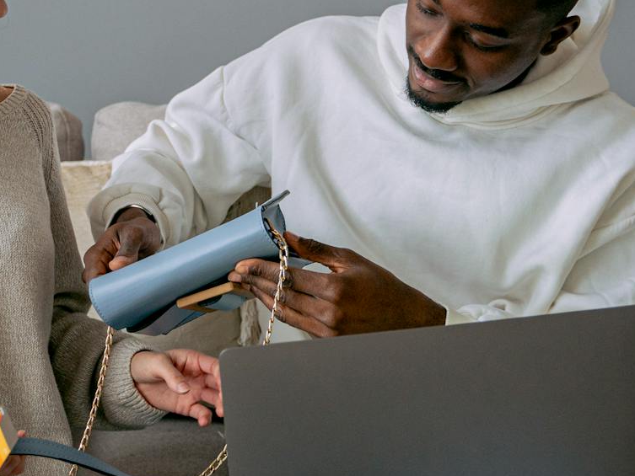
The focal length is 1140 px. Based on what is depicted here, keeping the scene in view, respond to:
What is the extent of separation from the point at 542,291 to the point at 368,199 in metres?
0.25

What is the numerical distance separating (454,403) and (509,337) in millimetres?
76

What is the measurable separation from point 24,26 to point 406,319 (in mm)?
1389

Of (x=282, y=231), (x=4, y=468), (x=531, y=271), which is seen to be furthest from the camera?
(x=531, y=271)

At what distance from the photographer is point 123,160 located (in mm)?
1497

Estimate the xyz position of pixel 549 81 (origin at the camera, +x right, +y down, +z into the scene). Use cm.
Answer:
(30, -20, 147)

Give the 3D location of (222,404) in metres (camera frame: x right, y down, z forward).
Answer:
(-0.08, 0.14, 1.01)

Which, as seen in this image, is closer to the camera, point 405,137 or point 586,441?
point 586,441

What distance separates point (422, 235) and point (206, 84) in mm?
375

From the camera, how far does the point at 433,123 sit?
4.95ft

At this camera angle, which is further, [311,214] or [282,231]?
[311,214]

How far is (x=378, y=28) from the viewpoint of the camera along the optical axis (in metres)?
1.59

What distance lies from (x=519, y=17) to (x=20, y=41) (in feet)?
4.29

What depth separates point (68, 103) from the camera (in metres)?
2.37

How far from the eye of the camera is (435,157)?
4.90 feet

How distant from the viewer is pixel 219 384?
1.09 m

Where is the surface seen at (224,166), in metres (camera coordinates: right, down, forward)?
(-0.13, -0.10, 1.55)

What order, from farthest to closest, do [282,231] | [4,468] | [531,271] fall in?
[531,271] > [282,231] > [4,468]

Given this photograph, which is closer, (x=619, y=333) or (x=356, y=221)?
(x=619, y=333)

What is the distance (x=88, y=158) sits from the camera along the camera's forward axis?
7.29ft

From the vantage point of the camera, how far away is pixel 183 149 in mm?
1541

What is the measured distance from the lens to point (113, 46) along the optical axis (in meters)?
2.34

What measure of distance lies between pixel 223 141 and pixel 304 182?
0.46 feet
